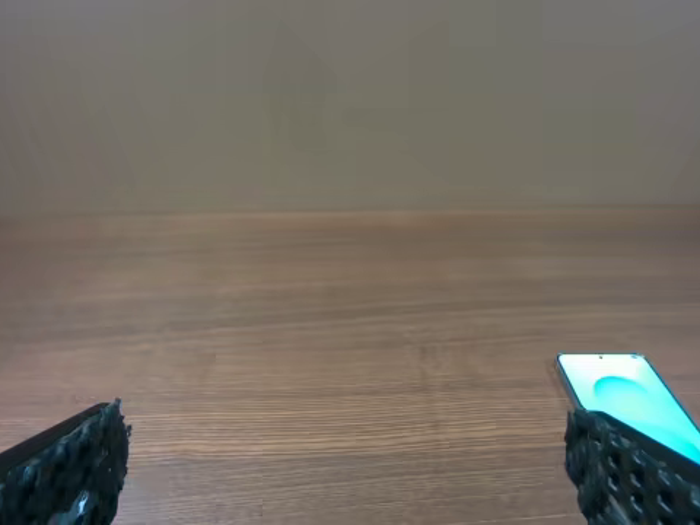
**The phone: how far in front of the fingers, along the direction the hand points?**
19.8 cm.

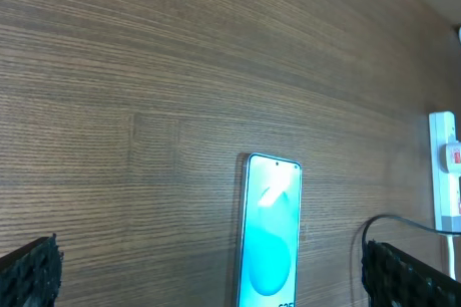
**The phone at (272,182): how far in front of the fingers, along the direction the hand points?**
17.6 cm.

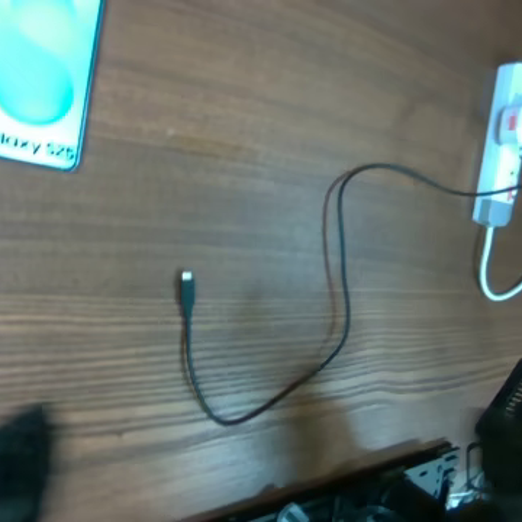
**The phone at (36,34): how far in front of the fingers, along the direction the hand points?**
27.3 cm.

